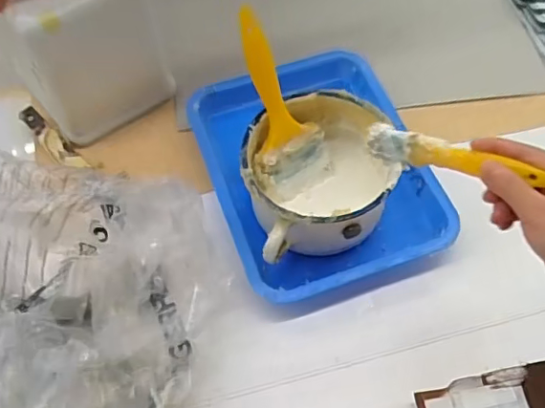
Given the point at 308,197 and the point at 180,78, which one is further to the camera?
the point at 180,78

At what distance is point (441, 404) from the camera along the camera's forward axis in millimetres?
454

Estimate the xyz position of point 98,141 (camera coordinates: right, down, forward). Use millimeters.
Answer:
(-198, -70, 622)

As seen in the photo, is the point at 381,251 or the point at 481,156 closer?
the point at 481,156

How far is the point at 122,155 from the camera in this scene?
0.610 m

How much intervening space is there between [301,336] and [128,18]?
353 millimetres

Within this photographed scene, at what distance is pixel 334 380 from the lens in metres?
0.481

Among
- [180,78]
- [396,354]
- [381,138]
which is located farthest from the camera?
[180,78]

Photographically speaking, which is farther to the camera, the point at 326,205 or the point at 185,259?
the point at 326,205

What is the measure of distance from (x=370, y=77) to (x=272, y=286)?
0.929ft

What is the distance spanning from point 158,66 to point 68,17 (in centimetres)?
12.5

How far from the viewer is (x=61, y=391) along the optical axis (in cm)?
38.6

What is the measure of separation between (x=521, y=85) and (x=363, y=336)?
411 millimetres

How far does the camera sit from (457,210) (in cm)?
54.0

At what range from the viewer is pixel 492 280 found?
51.6cm

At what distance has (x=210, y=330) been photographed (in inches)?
19.09

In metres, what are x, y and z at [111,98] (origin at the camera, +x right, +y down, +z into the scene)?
(-0.174, -0.113, 0.592)

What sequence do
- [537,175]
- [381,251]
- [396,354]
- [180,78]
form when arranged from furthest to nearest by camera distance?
[180,78], [381,251], [396,354], [537,175]

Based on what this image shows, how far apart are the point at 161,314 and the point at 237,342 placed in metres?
0.075

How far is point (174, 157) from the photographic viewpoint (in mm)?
601

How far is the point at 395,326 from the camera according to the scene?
501 mm

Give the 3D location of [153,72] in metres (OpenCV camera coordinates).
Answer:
(-0.132, -0.145, 0.609)

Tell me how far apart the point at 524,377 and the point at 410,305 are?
0.119 meters
